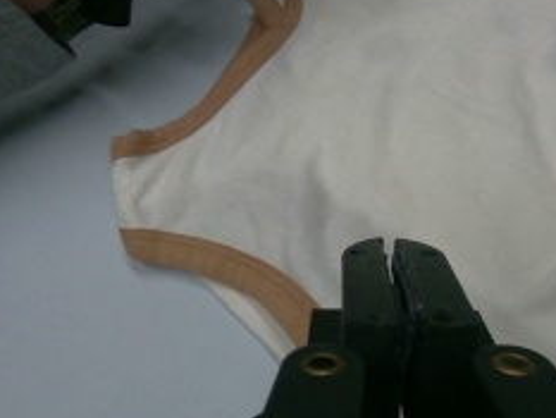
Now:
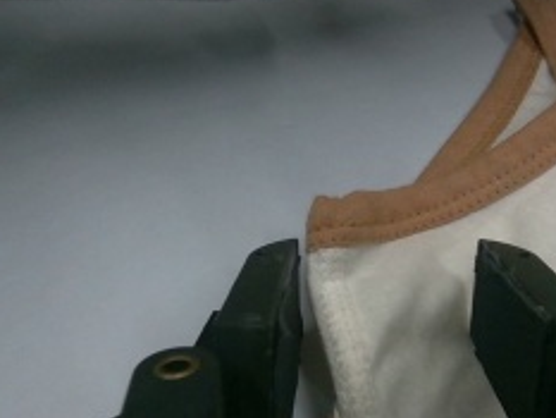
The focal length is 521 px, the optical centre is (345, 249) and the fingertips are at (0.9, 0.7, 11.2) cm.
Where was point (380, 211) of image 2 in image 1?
[152, 137]
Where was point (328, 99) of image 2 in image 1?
[139, 88]
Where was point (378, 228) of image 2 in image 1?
[151, 145]
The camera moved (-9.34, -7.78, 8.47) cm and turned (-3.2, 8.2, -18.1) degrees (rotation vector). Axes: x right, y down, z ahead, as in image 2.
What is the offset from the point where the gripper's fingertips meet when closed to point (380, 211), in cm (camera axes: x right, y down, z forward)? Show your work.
In image 1: (152, 137)
Lens distortion: small
Corrected for the turn = (152, 137) rotated by (3.2, -8.2, 18.1) degrees = (113, 27)
Parallax in x = 113 − 380 = -267 px
Pixels from centre = 113 − 345 = -232 px
Depth = (focal length × move right − pixels from centre × move ahead) / parallax = (521 × (-9.34) − (-232) × 8.47) / (-267) = (-4866.14 − (-1965.04)) / (-267) = -2901.1 / (-267) = 10.9 cm
Right of the camera = (x − centre x) × depth / focal length = (380 − 345) × 10.9 / 521 = 0.7 cm
Down from the camera = (y − centre y) × depth / focal length = (211 − 249) × 10.9 / 521 = -0.8 cm
Offset = (right, down, depth) − fingertips = (0.7, -0.8, 10.9) − (0.9, 0.7, 11.2) = (-0.2, -1.5, -0.3) cm
Would closing now pinch that exact spot? maybe
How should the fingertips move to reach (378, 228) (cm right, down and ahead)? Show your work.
In image 1: (151, 145)
Lens distortion: small
Corrected for the turn = (151, 145) rotated by (3.2, -8.2, 18.1) degrees = (109, 35)
Parallax in x = 109 − 378 = -269 px
Pixels from centre = 109 − 345 = -236 px
Depth = (focal length × move right − pixels from centre × move ahead) / parallax = (521 × (-9.34) − (-236) × 8.47) / (-269) = (-4866.14 − (-1998.92)) / (-269) = -2867.22 / (-269) = 10.7 cm
Right of the camera = (x − centre x) × depth / focal length = (378 − 345) × 10.7 / 521 = 0.7 cm
Down from the camera = (y − centre y) × depth / focal length = (228 − 249) × 10.7 / 521 = -0.4 cm
Offset = (right, down, depth) − fingertips = (0.7, -0.4, 10.7) − (0.9, 0.7, 11.2) = (-0.2, -1.1, -0.5) cm
Would closing now pinch that exact spot? maybe
